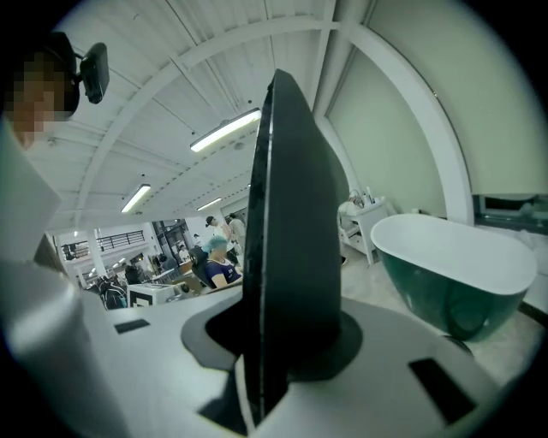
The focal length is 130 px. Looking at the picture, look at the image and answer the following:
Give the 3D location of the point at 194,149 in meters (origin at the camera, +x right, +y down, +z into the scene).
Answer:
(-1.208, -1.079, 1.617)

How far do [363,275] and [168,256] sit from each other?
19.328 ft

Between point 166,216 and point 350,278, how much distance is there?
5585mm

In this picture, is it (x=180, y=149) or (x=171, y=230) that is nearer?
(x=180, y=149)

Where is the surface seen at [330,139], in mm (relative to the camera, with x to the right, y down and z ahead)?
(1010, -1493, 2047)

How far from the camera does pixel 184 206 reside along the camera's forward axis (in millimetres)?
4231

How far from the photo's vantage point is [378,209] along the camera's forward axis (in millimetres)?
1395

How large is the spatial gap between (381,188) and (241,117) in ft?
7.191

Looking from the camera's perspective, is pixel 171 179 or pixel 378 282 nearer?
pixel 378 282

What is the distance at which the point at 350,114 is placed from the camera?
55.74 inches

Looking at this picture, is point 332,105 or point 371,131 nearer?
point 371,131

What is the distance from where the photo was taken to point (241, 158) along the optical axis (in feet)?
10.335

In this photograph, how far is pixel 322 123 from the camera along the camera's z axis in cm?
203.6

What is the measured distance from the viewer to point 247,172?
4.166 m

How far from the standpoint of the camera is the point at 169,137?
1.447m

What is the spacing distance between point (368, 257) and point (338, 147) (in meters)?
1.917

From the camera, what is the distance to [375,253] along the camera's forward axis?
164.2 cm
